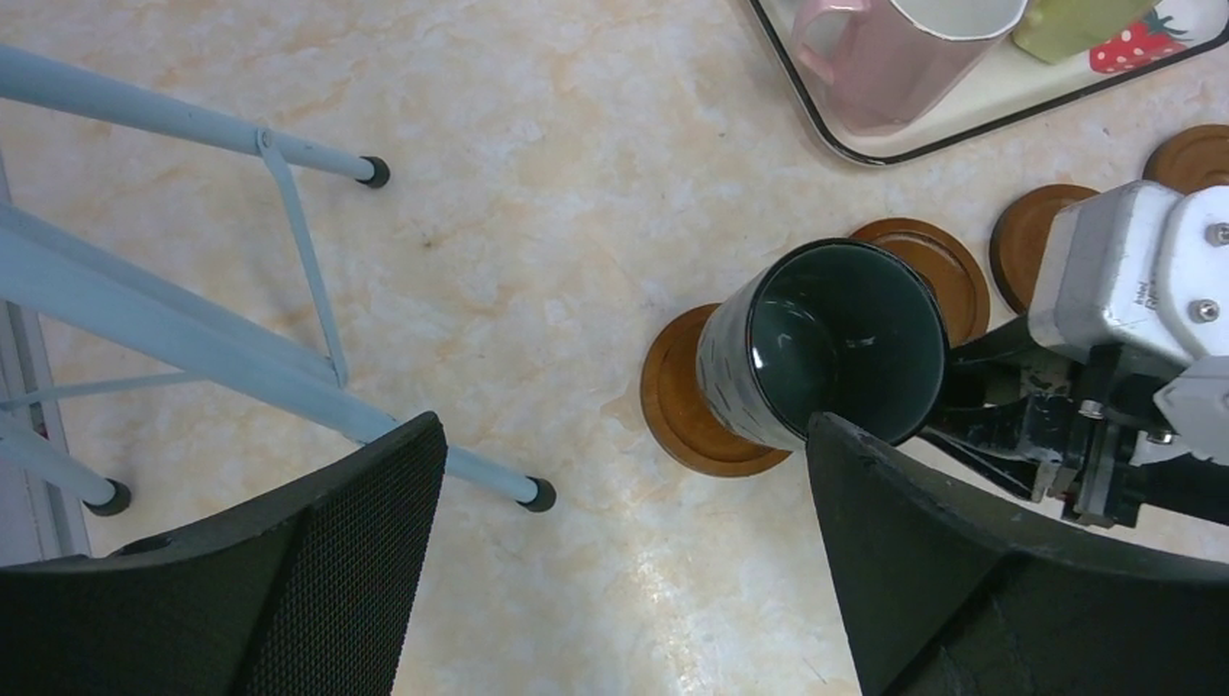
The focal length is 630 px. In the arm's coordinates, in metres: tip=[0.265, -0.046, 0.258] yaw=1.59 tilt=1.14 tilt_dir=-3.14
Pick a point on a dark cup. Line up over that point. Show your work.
Dark cup: at (825, 340)
Going straight down, the gripper lands at: (614, 487)
Offset right in the picture ≈ 0.110 m
Offset up in the picture ≈ 0.073 m
Picture right, in the arm's axes = (cos(yaw), sin(yaw)) = (cos(1.59), sin(1.59)) = (-0.019, 1.000)
Picture up, in the arm's axes = (-sin(yaw), cos(yaw)) = (-1.000, -0.019)
Move = offset right × picture right + offset up × picture up = 0.110 × (-0.019, 1.000) + 0.073 × (-1.000, -0.019) = (-0.075, 0.109) m
Goal = tip + move = (0.265, -0.046) + (-0.075, 0.109) = (0.190, 0.063) m
Distance to move = √((-0.075)² + 0.109²) = 0.132 m
Lined up before the move (within 0.02 m)? 0.132 ≥ 0.02, so no
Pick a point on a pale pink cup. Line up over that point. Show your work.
Pale pink cup: at (915, 42)
Going straight down, the gripper lands at: (614, 487)
Offset right in the picture ≈ 0.162 m
Offset up in the picture ≈ 0.231 m
Picture right, in the arm's axes = (cos(yaw), sin(yaw)) = (cos(1.59), sin(1.59)) = (-0.019, 1.000)
Picture up, in the arm's axes = (-sin(yaw), cos(yaw)) = (-1.000, -0.019)
Move = offset right × picture right + offset up × picture up = 0.162 × (-0.019, 1.000) + 0.231 × (-1.000, -0.019) = (-0.234, 0.158) m
Goal = tip + move = (0.265, -0.046) + (-0.234, 0.158) = (0.031, 0.112) m
Distance to move = √((-0.234)² + 0.158²) = 0.282 m
Lined up before the move (within 0.02 m)? 0.282 ≥ 0.02, so no
